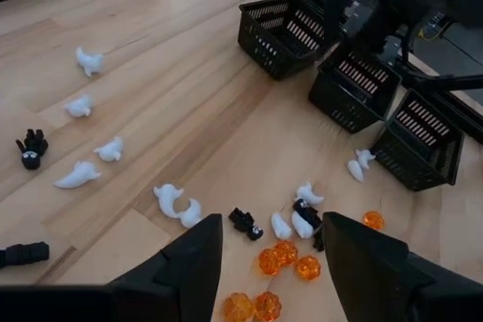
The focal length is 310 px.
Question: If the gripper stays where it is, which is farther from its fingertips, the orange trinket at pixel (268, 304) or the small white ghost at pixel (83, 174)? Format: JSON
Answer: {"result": "small white ghost"}

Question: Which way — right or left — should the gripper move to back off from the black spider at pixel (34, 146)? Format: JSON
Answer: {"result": "right"}

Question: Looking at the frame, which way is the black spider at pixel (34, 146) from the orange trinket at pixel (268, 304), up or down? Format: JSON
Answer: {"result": "up"}

